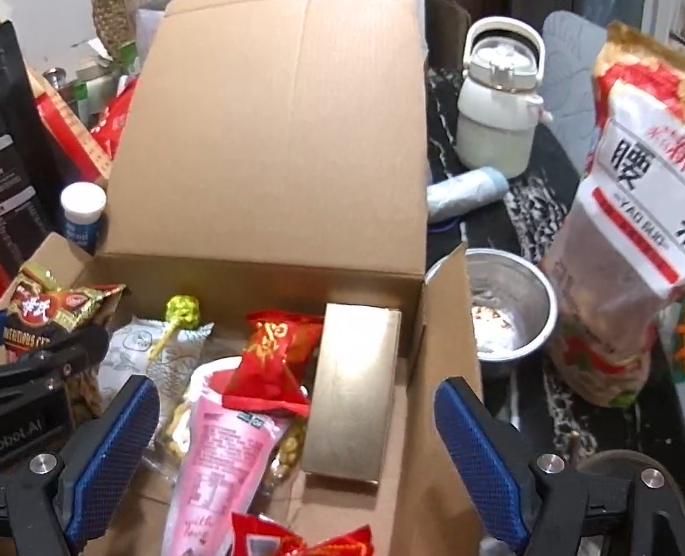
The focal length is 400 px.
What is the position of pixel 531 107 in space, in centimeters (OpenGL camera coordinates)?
(21.3, 18.4, -37.6)

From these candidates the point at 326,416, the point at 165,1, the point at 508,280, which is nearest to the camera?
the point at 326,416

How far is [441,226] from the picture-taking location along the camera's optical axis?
1.302 ft

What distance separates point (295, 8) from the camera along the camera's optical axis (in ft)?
0.863

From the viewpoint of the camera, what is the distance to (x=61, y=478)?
0.061m

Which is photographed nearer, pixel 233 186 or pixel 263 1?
pixel 233 186

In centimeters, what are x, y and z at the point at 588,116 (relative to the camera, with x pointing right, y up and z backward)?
(39.8, 24.8, -51.0)

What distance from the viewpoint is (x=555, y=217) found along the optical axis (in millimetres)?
407

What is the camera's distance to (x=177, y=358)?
247 millimetres

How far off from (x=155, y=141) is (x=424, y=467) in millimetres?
270

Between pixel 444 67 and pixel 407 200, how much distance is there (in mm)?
769

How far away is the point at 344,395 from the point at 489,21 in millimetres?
432

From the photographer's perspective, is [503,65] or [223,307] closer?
[223,307]

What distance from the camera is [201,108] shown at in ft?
0.843

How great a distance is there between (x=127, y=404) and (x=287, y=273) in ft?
0.511

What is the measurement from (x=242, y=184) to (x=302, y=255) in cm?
6.2

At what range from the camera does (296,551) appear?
6.90 inches

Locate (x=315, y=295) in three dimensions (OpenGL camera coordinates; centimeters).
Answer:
(-1.6, -1.1, -24.7)

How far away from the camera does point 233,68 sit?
25.9 centimetres

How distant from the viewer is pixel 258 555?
157 millimetres

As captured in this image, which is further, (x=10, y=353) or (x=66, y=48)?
(x=66, y=48)

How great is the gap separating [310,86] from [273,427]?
0.723 ft

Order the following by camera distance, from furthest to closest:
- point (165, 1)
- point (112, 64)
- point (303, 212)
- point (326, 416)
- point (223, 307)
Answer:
point (112, 64) > point (165, 1) > point (223, 307) > point (303, 212) > point (326, 416)
